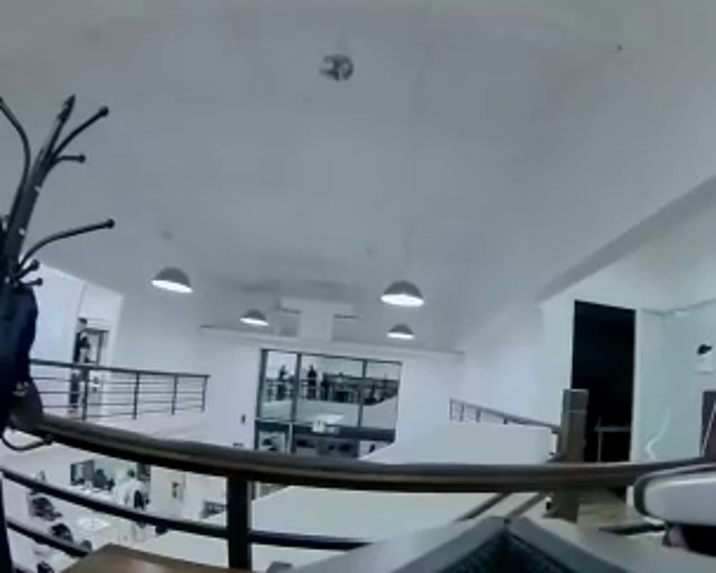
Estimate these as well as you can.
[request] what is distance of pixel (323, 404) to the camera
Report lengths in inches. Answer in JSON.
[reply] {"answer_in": 280.2}
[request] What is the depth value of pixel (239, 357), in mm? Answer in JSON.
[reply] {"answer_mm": 7582}
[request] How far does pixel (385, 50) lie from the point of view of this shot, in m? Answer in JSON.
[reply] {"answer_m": 2.590}
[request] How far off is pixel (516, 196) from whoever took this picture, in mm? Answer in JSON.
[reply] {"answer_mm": 3717}
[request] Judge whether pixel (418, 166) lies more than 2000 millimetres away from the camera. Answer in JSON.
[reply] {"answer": true}
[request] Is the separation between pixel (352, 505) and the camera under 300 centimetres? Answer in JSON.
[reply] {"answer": true}
